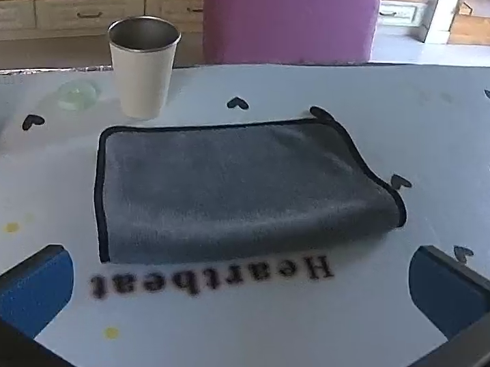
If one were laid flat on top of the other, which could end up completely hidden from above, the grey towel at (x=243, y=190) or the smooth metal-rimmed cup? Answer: The smooth metal-rimmed cup
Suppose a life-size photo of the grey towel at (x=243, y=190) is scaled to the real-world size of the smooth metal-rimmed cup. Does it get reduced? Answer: Yes
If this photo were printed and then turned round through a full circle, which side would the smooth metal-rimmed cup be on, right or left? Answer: Left
